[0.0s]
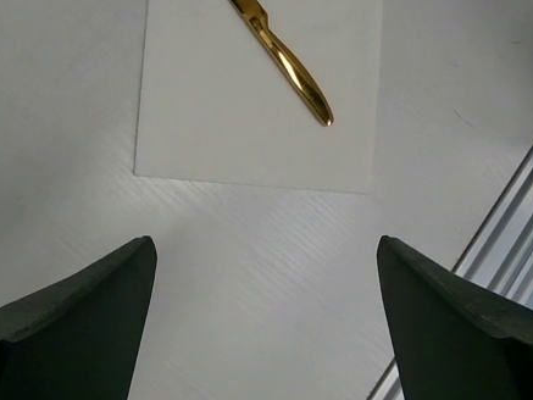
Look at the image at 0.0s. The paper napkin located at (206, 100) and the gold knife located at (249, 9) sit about 3 inches from each other.
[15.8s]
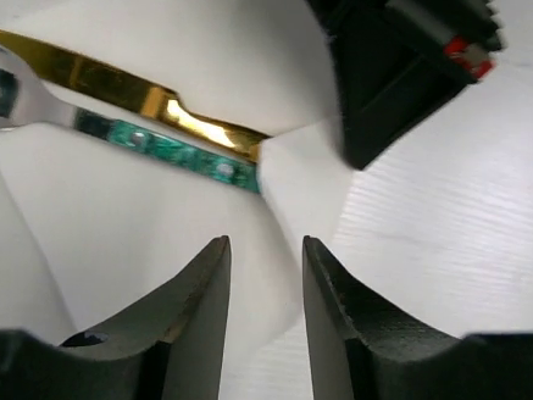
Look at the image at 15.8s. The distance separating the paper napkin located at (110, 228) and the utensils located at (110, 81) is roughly 3 inches.
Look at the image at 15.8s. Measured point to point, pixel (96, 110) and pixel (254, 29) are 4 inches apart.
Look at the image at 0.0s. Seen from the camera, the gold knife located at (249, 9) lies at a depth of 15 inches.
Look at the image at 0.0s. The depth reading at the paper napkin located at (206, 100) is 14 inches.
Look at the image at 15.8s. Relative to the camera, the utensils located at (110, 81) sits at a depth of 9 inches.
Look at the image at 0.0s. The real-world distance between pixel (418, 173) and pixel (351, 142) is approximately 3 inches.
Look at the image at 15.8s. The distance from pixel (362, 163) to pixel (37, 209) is 7 inches.
